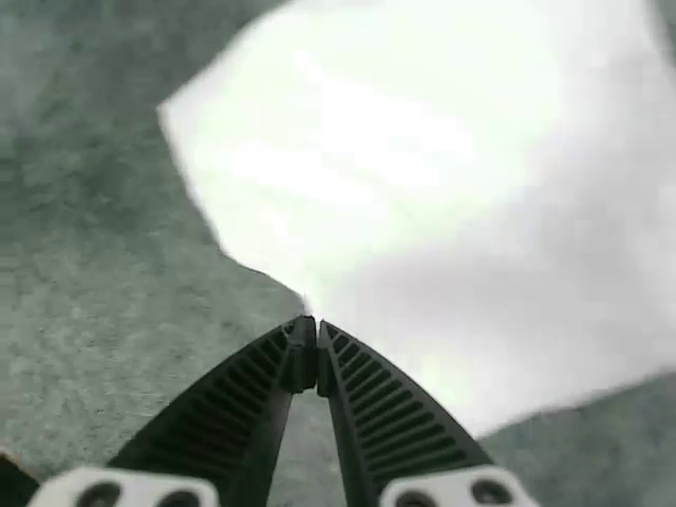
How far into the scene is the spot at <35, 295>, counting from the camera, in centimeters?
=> I'd say 19.1 centimeters.
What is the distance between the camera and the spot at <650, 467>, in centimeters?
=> It's about 22.6 centimeters away.
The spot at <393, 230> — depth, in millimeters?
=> I'd estimate 182 millimeters.
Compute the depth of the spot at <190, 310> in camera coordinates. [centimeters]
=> The camera is 19.4 centimeters from the spot at <190, 310>.
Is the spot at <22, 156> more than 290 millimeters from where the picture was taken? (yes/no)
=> no
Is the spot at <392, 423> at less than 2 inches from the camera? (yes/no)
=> no
